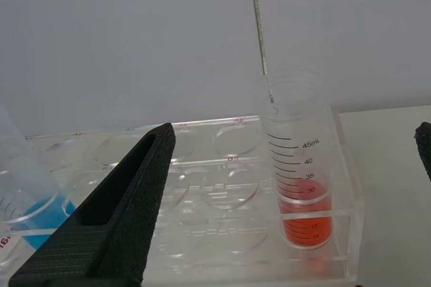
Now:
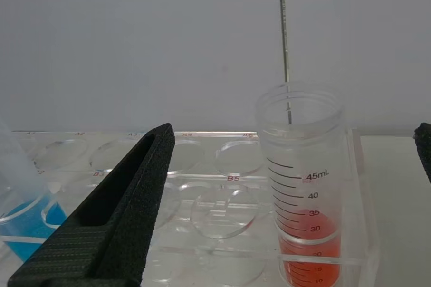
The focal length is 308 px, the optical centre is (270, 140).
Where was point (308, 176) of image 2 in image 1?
[303, 145]
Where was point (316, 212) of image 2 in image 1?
[311, 175]
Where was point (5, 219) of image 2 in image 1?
[25, 218]
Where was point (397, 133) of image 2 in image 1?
[373, 103]
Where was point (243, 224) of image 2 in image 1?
[244, 200]
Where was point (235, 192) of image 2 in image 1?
[232, 173]
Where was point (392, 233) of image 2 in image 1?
[375, 193]
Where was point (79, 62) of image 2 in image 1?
[61, 63]
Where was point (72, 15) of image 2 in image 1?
[50, 17]
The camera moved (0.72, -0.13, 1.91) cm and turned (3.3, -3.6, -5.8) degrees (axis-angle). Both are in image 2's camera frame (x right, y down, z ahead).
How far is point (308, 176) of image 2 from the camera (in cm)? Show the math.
Same point in image 1: (303, 145)
Lens distortion: small
Corrected for the turn = (303, 145) rotated by (-3.3, 3.6, 5.8) degrees = (321, 167)
Disparity in x = 321 − 308 = 13 px
Pixels from centre = 321 − 270 = 51 px
Depth = (focal length × move right − pixels from centre × move ahead) / disparity = (308 × 0.72 − 51 × 1.91) / 13 = (221.76 − 97.41) / 13 = 124.35 / 13 = 9.6 cm
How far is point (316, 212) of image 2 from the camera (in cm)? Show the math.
Same point in image 1: (311, 175)
Lens distortion: small
Corrected for the turn = (311, 175) rotated by (-3.3, 3.6, 5.8) degrees = (327, 199)
Disparity in y = 199 − 212 = -13 px
Pixels from centre = 199 − 140 = 59 px
Depth = (focal length × move down − pixels from centre × move ahead) / disparity = (308 × (-0.13) − 59 × 1.91) / (-13) = (-40.04 − 112.69) / (-13) = -152.73 / (-13) = 11.7 cm
